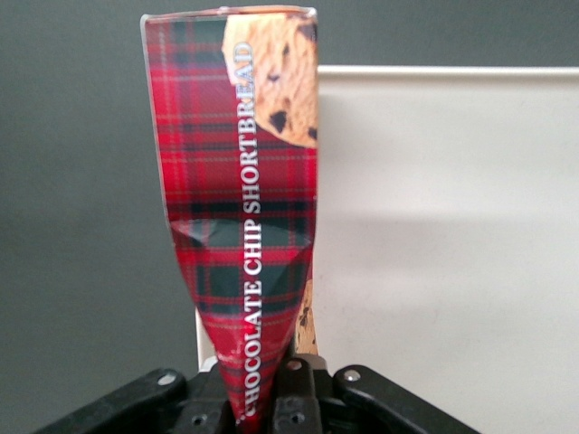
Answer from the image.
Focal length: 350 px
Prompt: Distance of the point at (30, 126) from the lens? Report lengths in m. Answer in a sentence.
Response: The estimated depth of the point at (30, 126) from the camera is 0.208 m.

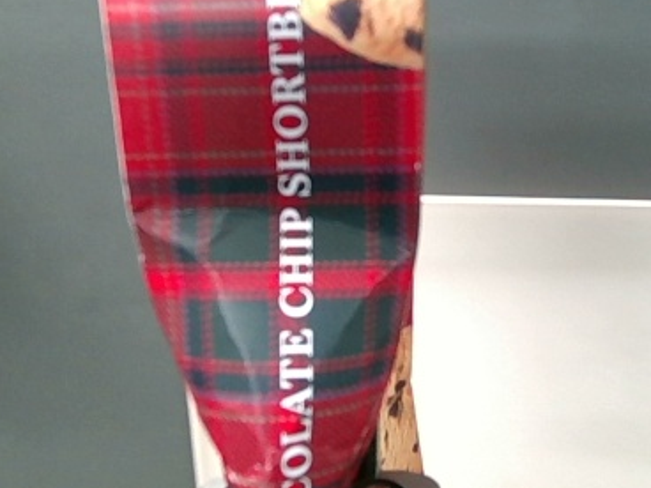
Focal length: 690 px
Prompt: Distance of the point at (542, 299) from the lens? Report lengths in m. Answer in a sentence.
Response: The estimated depth of the point at (542, 299) from the camera is 0.441 m.

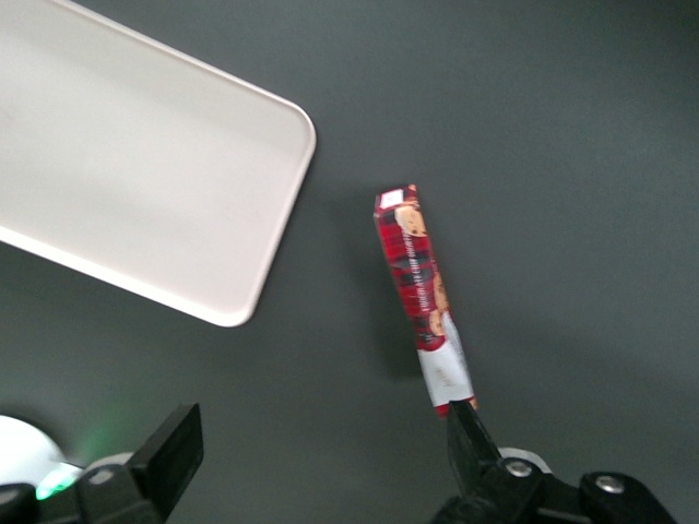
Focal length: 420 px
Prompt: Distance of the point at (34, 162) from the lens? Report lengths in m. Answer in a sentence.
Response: The estimated depth of the point at (34, 162) from the camera is 0.459 m.

